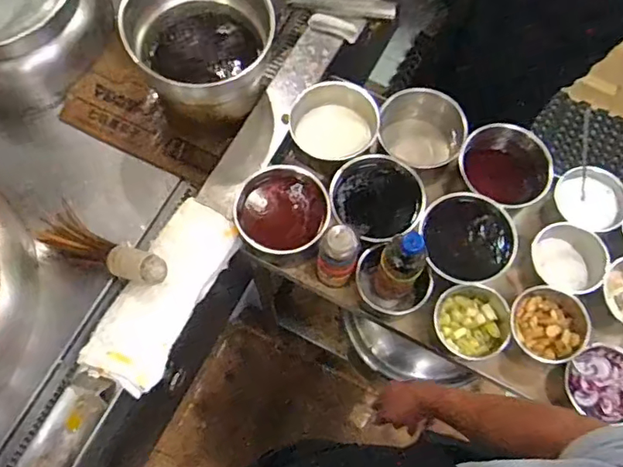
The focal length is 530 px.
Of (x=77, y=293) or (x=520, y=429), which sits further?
(x=77, y=293)

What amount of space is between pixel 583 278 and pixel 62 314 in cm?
94.4

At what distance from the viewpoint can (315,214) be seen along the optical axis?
91.4 centimetres

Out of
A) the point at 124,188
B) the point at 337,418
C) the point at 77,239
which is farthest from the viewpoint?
the point at 337,418

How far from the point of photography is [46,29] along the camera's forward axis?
1.05 m

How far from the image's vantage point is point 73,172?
1.03 m

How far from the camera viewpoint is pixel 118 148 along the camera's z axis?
3.458ft

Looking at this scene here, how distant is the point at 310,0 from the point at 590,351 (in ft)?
2.67

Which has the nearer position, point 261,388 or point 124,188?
point 124,188

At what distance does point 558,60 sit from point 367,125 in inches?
22.04

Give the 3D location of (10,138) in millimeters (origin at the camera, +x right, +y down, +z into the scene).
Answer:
(-608, -188, 1086)

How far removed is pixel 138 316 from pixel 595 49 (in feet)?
3.41

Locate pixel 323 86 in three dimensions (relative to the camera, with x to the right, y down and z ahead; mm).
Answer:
(22, -259, 971)

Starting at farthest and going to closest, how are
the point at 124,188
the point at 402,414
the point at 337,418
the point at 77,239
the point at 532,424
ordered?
the point at 337,418 → the point at 124,188 → the point at 77,239 → the point at 402,414 → the point at 532,424

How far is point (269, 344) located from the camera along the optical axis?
1.69m

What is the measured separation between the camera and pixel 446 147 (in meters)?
1.02

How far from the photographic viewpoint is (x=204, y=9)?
96.4 cm

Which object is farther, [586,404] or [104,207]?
[104,207]

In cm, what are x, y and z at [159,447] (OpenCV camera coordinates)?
(-46.4, 65.1, 155.6)

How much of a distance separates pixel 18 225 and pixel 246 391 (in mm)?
946

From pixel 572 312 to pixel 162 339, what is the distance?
0.68 meters

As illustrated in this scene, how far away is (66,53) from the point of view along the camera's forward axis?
1074mm

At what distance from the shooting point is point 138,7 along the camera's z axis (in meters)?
0.87
